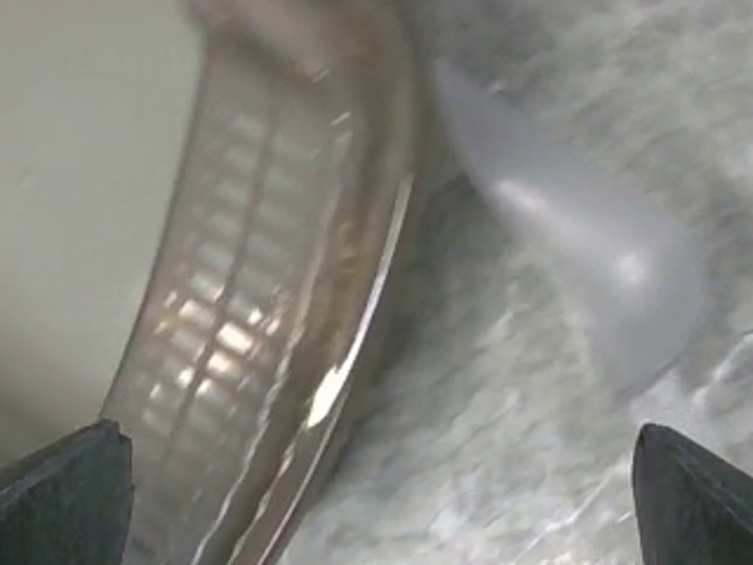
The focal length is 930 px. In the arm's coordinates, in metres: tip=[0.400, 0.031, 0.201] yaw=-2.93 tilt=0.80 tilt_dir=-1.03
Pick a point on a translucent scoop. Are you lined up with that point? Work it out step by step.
Translucent scoop: pixel (622, 262)
Spot straight below the gripper: (574, 313)
Error right in the picture: about 0.016 m
Error up in the picture: about 0.018 m
Picture right, in the arm's axes = (cos(yaw), sin(yaw)) = (cos(-2.93), sin(-2.93)) = (-0.978, -0.210)
Picture up, in the arm's axes = (-sin(yaw), cos(yaw)) = (0.210, -0.978)
Move = error right * picture right + error up * picture up = 0.016 * (-0.978, -0.210) + 0.018 * (0.210, -0.978) = (-0.012, -0.021) m
Goal = tip + move = (0.400, 0.031) + (-0.012, -0.021) = (0.388, 0.010) m
Distance to move = sqrt((-0.012)^2 + (-0.021)^2) = 0.024 m
Lined up (within 0.02 m)? 0.024 >= 0.02, so no
